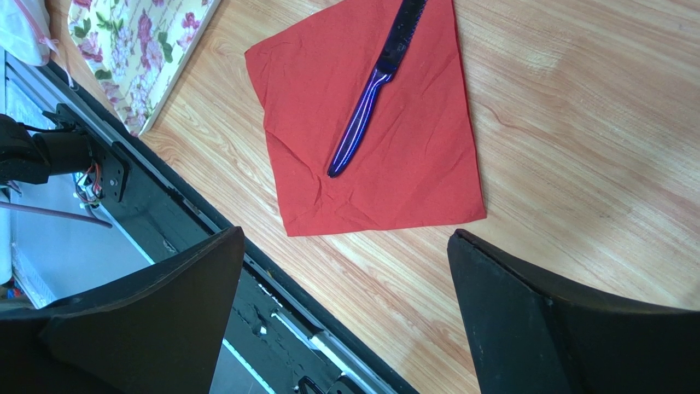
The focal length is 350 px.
Which is more close to camera, the purple-blue knife at x=369, y=106 or the spot at x=235, y=307? purple-blue knife at x=369, y=106
Depth of the red paper napkin at x=411, y=180 from the viewer? Give it in inches. Digits only. 12
i need the depth for the spot at x=393, y=22
Give it in inches. Digits only. 11
Which is farther out, the spot at x=484, y=105 or the spot at x=128, y=361? spot at x=484, y=105
Need depth of the spot at x=134, y=244 from the camera. Give it in inches. Digits only. 21
Tell me which of the spot at x=563, y=46 and the spot at x=505, y=302 sits nearer to the lens. spot at x=505, y=302
